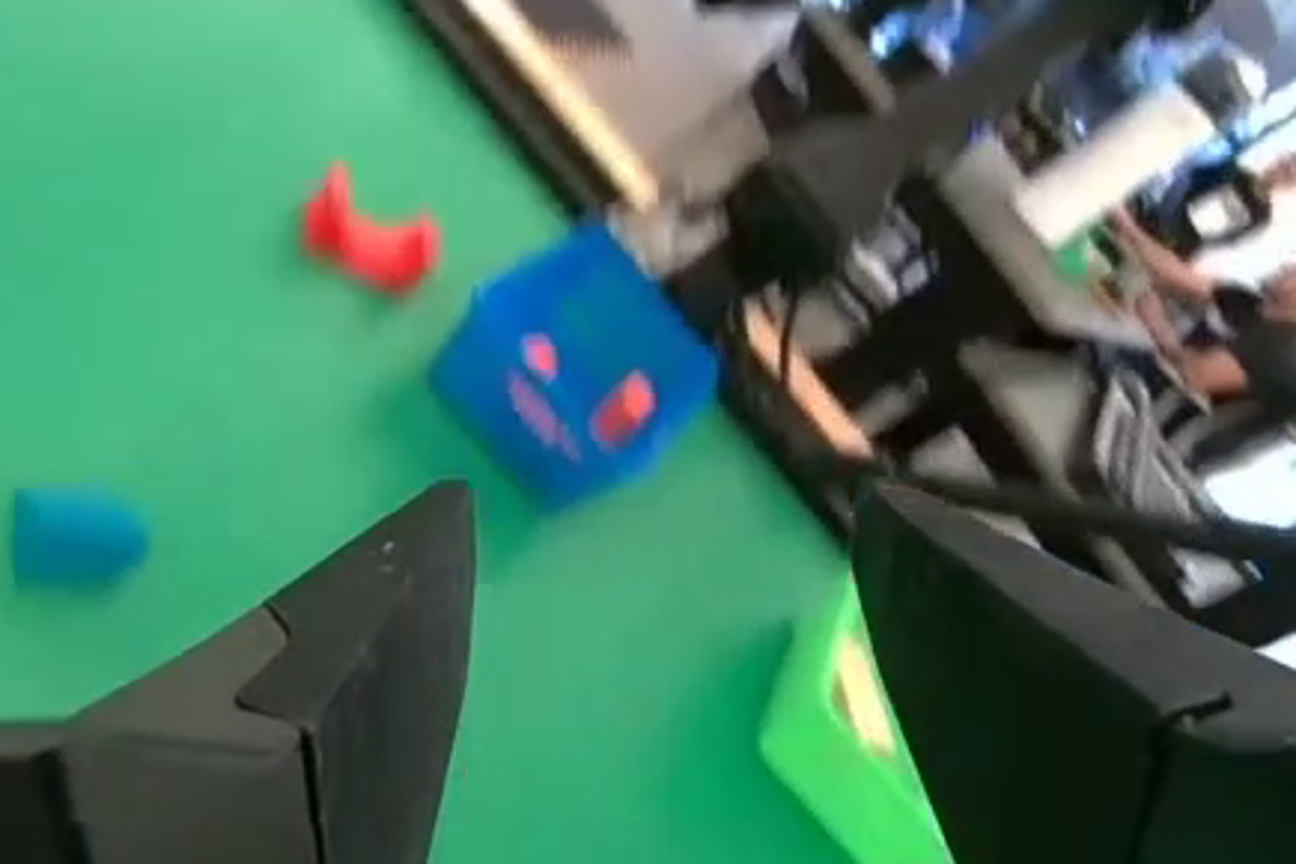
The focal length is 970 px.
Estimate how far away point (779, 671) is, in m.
0.52
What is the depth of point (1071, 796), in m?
0.07
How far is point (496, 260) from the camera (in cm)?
56.8
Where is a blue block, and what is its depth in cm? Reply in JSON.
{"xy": [75, 531], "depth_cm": 28.2}
